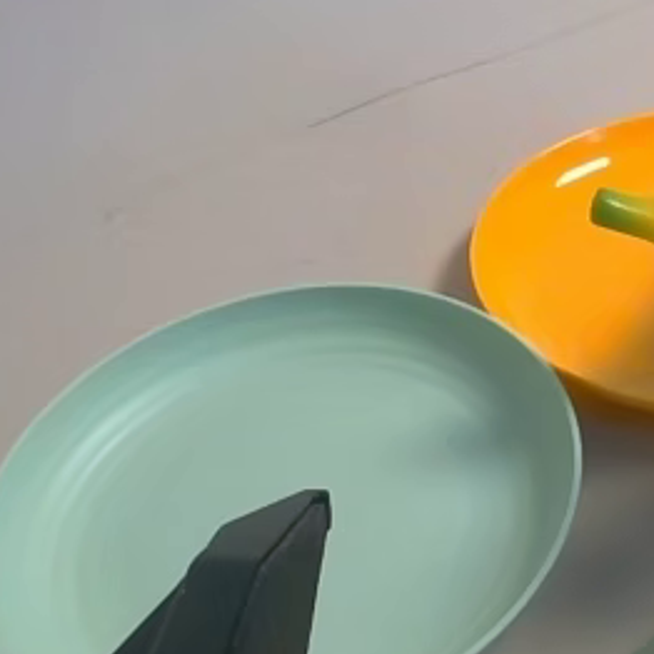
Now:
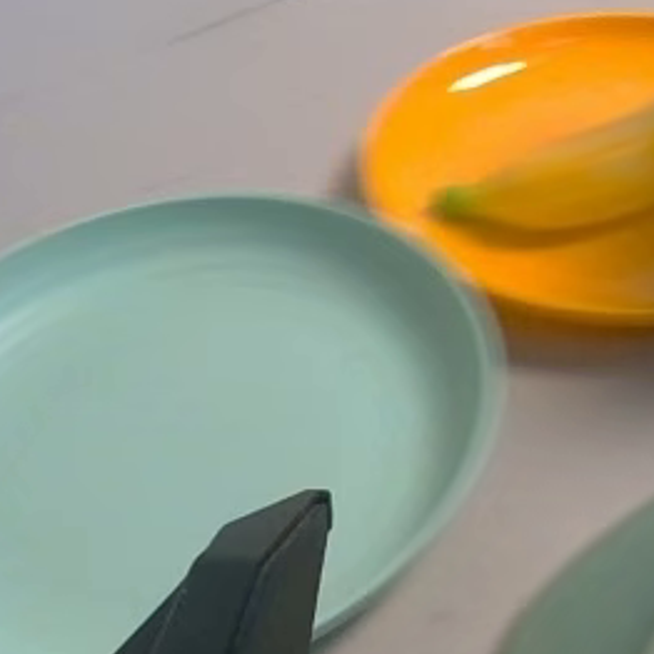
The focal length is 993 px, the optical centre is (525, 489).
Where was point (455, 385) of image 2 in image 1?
[542, 473]
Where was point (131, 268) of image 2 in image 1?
[253, 351]
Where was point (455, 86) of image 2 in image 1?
[561, 180]
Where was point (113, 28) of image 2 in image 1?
[249, 122]
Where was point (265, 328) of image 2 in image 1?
[371, 410]
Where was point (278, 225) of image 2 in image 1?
[387, 315]
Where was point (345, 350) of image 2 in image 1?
[443, 434]
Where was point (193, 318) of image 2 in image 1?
[306, 399]
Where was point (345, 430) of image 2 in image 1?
[439, 510]
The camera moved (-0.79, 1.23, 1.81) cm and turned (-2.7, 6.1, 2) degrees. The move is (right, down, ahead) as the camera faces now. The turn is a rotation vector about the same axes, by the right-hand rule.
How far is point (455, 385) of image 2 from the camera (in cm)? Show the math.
In image 1: (542, 473)
Lens distortion: small
Corrected for the turn = (542, 473) rotated by (2.7, -6.1, -2) degrees = (435, 427)
Parallax in y = 427 - 385 = 42 px
Pixels from centre = 427 - 489 = -62 px
Depth = (focal length * move down - pixels from centre * move ahead) / parallax = (993 * 1.23 - (-62) * 1.81) / 42 = (1221.39 - (-112.22)) / 42 = 1333.61 / 42 = 31.8 cm
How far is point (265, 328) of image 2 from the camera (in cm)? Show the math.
In image 1: (371, 410)
Lens distortion: small
Corrected for the turn = (371, 410) rotated by (2.7, -6.1, -2) degrees = (256, 368)
Parallax in y = 368 - 328 = 40 px
Pixels from centre = 368 - 489 = -121 px
Depth = (focal length * move down - pixels from centre * move ahead) / parallax = (993 * 1.23 - (-121) * 1.81) / 40 = (1221.39 - (-219.01)) / 40 = 1440.4 / 40 = 36.0 cm
